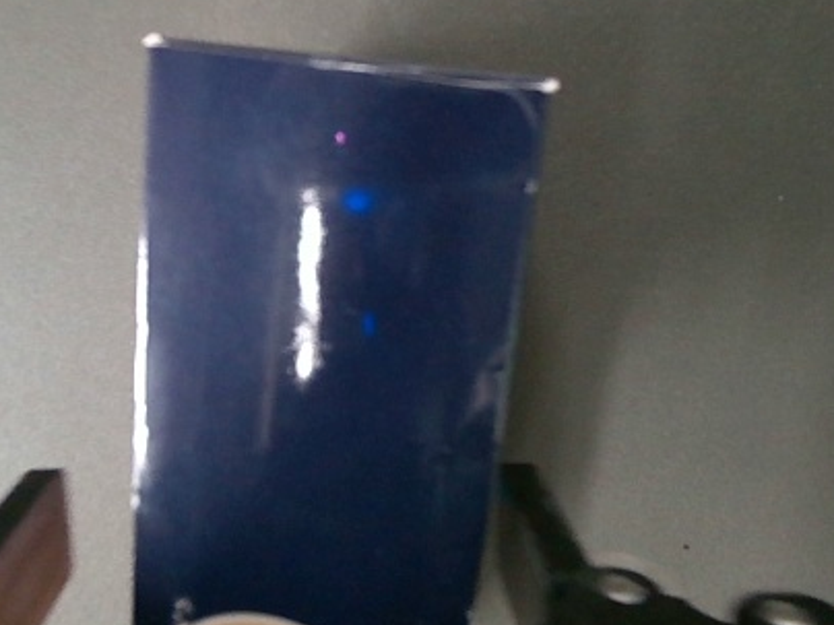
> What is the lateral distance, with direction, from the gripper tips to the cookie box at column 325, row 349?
Approximately 0.011 meters to the right.
